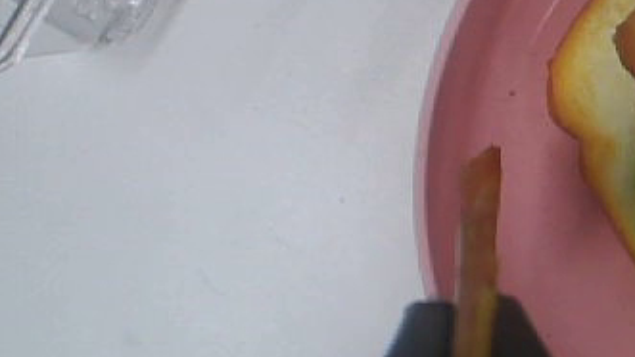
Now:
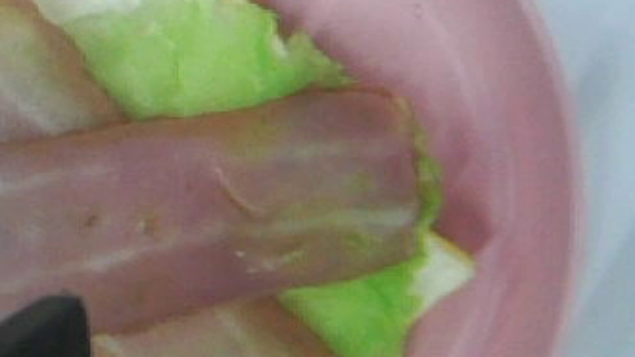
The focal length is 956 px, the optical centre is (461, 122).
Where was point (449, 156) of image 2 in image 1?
out of view
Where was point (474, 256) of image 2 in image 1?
out of view
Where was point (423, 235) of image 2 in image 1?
out of view
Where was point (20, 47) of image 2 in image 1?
out of view
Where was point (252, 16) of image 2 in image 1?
out of view
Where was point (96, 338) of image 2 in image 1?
out of view
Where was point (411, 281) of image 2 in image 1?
out of view
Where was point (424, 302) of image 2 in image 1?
out of view
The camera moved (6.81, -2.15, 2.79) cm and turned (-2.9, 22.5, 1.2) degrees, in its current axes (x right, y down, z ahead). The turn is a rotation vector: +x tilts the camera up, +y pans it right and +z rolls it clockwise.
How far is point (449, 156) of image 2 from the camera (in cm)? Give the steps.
Match in image 1: out of view, so can't triangulate
Depth ≈ 24.3 cm
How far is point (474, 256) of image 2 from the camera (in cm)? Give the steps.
Match in image 1: out of view, so can't triangulate
Depth ≈ 24.6 cm
